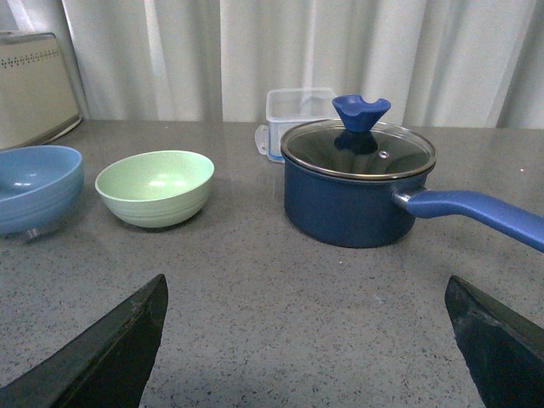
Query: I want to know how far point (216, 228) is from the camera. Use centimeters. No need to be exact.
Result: Roughly 40 cm.
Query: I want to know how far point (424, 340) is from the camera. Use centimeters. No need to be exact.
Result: Roughly 27 cm.
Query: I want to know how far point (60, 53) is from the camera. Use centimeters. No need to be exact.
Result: Roughly 67 cm.
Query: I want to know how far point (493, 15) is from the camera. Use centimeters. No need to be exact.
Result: Roughly 63 cm.
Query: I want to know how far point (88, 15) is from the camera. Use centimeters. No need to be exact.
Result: Roughly 65 cm.
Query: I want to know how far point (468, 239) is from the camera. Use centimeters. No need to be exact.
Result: Roughly 38 cm.
